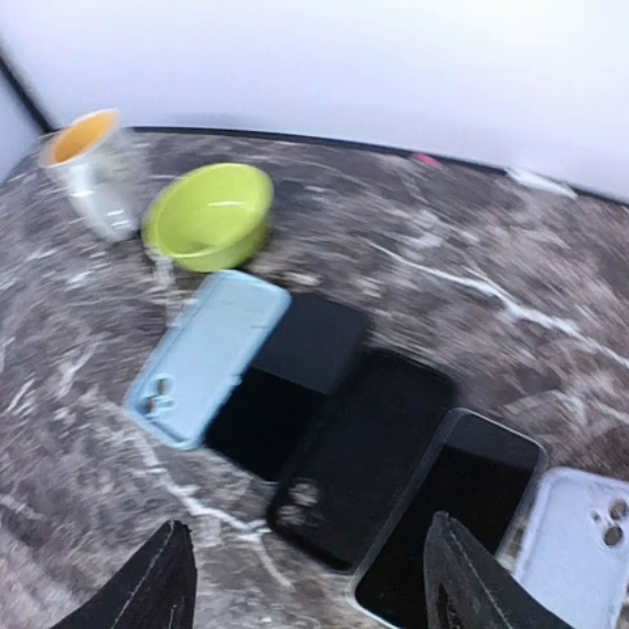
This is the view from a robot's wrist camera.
How much length does the black phone case at (x=308, y=357) have?
A: 6 cm
B: 14 cm
C: 4 cm
D: 9 cm
B
I want to know how far the black phone case at (x=308, y=357) is from the camera.
A: 33 cm
B: 63 cm
C: 18 cm
D: 9 cm
A
